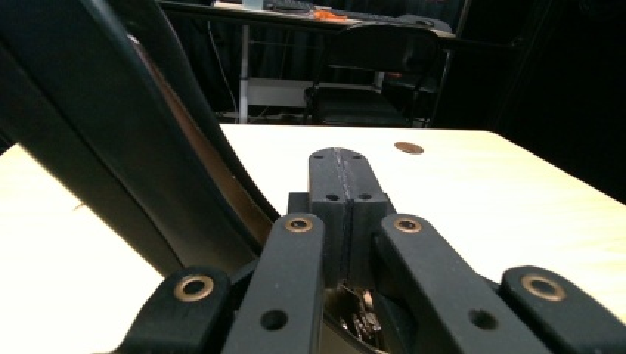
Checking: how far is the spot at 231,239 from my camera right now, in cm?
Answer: 9.1cm
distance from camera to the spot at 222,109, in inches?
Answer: 81.2in
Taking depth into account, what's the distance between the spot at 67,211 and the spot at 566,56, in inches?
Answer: 59.9in
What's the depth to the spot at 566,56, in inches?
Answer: 45.7in
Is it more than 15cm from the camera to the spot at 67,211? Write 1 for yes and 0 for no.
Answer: 1
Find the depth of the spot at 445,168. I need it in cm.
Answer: 48.7cm
